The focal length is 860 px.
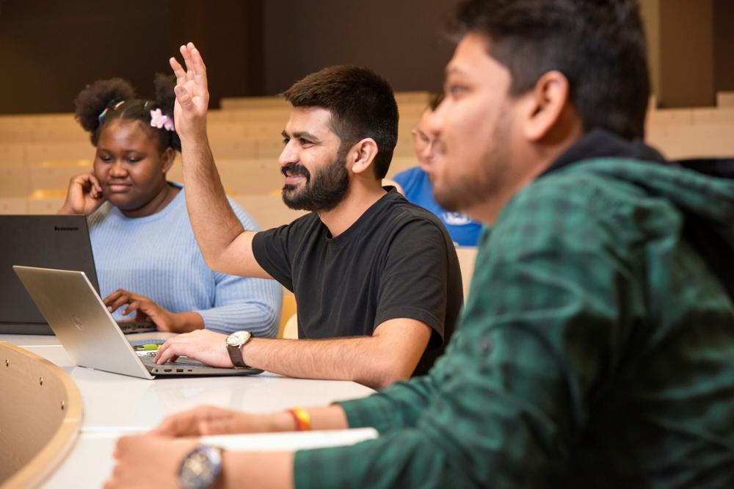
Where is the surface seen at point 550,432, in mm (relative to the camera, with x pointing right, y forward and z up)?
(133, 620, -136)

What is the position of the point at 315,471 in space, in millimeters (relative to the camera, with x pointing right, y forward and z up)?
(-42, 696, -185)

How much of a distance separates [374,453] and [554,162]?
0.29m

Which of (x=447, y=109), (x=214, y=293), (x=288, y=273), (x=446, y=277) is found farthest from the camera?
(x=214, y=293)

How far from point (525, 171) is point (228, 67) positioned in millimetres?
7297

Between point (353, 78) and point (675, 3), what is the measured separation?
227 inches

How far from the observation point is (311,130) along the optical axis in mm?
1762

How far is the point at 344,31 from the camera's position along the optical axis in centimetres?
837

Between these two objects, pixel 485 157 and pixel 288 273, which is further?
pixel 288 273

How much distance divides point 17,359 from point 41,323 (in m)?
0.44

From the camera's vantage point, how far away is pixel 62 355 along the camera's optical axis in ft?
5.46

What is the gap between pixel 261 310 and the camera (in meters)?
2.19

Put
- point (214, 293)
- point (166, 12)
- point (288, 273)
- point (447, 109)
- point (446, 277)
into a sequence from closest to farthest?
point (447, 109) → point (446, 277) → point (288, 273) → point (214, 293) → point (166, 12)

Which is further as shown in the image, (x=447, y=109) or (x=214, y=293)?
(x=214, y=293)

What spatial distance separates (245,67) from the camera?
807 centimetres

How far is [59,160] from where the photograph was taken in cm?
502

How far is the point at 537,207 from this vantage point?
2.15 ft

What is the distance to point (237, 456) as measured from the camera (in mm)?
728

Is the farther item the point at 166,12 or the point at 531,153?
the point at 166,12

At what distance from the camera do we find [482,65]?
30.8 inches

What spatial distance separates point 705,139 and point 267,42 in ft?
16.6

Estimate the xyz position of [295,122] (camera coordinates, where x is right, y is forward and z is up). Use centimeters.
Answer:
(-15, 178, 25)

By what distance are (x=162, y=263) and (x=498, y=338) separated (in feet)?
5.95
